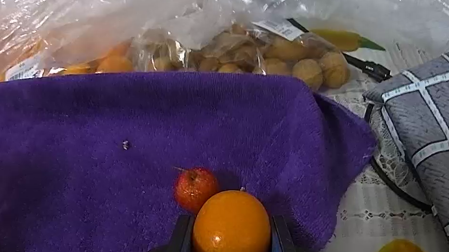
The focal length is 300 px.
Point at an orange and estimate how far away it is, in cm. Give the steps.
Position in the image: (231, 226)
Edge pixels: (193, 232), (270, 232)
Size in pixels = 270 - 193 = 77 px
Actual size ≈ 2.9 cm
Depth = focal length × actual size / size in pixels = 300 × 2.9 / 77 = 11.3 cm
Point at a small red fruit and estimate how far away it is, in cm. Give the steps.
Position in the image: (197, 185)
Edge pixels: (178, 202), (209, 171)
Size in pixels = √((209 - 178)² + (202 - 171)²) = 44 px
Actual size ≈ 2.3 cm
Depth = focal length × actual size / size in pixels = 300 × 2.3 / 44 = 15.7 cm
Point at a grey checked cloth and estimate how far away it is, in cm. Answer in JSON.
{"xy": [435, 106], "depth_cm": 14.3}
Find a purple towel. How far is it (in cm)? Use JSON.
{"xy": [64, 170], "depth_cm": 17.6}
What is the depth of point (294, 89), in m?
0.160
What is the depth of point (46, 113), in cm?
20.1
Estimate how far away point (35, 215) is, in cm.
15.5
